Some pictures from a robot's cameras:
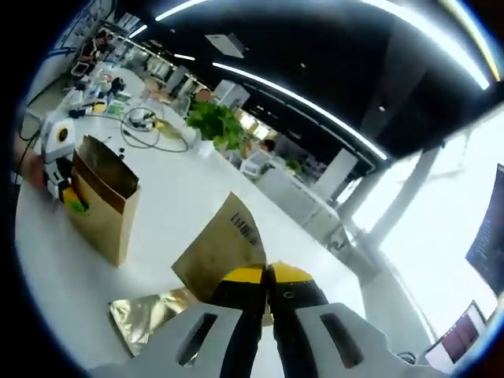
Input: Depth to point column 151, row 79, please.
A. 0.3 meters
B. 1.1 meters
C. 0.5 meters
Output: B
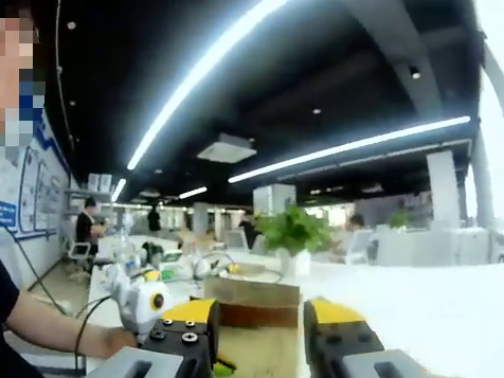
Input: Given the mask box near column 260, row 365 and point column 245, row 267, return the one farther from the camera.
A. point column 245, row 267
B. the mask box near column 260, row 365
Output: A
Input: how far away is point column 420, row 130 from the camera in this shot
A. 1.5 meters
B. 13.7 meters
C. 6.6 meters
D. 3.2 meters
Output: D
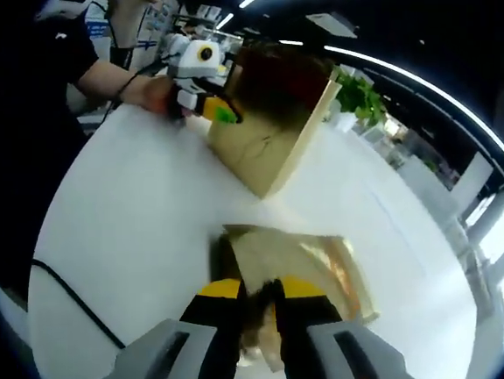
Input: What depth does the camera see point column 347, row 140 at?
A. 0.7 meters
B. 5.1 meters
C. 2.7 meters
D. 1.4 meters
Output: A
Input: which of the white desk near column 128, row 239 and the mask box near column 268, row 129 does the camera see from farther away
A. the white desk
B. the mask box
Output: B
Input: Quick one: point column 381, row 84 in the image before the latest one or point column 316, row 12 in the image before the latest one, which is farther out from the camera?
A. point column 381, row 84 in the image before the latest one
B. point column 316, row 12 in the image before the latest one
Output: A
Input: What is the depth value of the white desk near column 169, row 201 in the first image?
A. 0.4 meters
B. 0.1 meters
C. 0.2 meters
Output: A
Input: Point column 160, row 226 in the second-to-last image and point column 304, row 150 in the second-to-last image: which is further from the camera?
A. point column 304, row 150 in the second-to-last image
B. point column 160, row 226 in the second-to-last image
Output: B
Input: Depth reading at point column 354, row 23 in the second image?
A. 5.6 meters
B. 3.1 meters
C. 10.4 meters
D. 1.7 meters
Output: D
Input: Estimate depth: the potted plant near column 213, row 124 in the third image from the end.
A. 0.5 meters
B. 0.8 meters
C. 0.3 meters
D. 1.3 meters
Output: B
